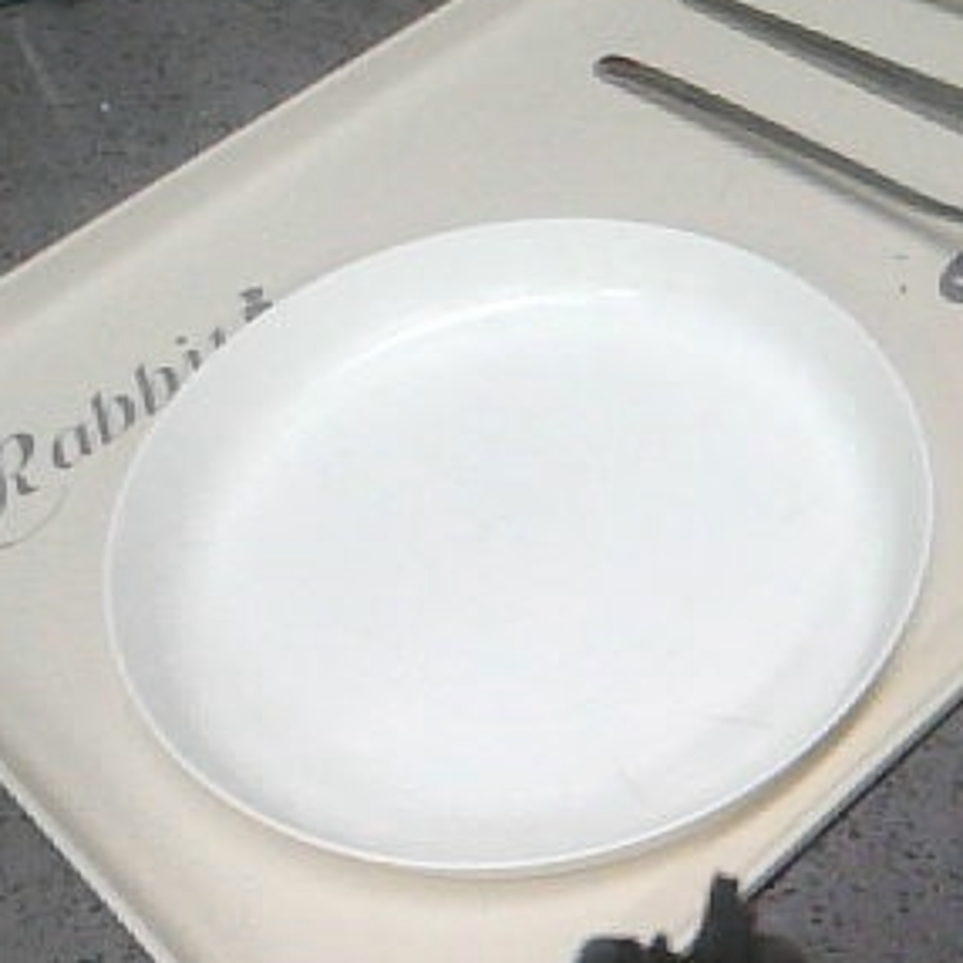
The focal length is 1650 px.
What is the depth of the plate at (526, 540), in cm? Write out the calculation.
True size ≈ 18.2 cm
Opposite edges: (109, 545), (927, 545)
Apparent size = 927 − 109 = 818 px
Distance from the camera = focal length × true size ÷ apparent size = 1650 × 18.2 ÷ 818 = 36.7 cm
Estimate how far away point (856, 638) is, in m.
0.354
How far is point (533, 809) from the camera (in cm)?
34.2
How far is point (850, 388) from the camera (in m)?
0.387
